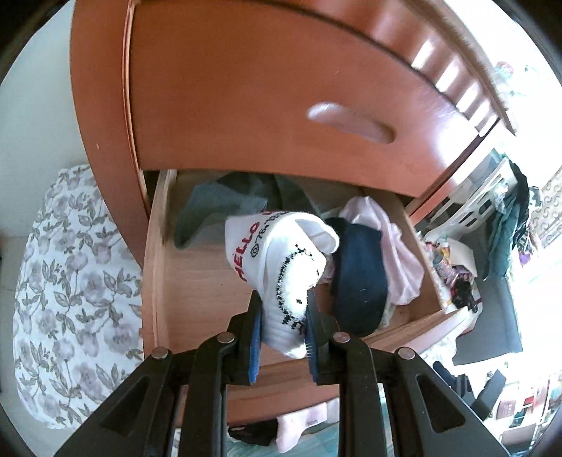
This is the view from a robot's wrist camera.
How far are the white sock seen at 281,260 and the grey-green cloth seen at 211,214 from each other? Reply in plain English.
Close to 15.6 cm.
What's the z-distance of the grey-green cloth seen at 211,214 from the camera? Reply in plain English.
Roughly 23.6 cm from the viewpoint.
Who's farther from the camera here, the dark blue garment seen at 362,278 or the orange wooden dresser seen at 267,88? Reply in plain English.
The dark blue garment.
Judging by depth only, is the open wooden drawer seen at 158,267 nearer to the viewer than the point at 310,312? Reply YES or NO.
NO
